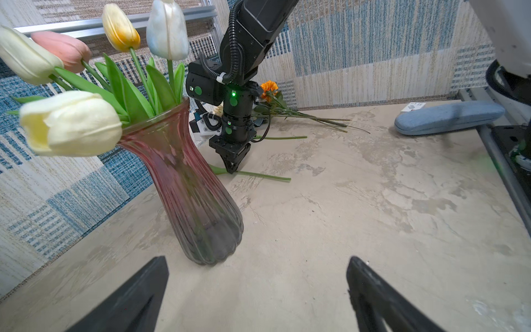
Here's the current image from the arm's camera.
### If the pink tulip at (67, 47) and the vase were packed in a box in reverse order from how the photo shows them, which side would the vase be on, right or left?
left

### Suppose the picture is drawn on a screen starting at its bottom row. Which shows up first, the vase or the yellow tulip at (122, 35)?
the vase

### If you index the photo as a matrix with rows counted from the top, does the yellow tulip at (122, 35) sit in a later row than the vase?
no

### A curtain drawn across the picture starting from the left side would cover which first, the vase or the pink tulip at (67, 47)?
the pink tulip

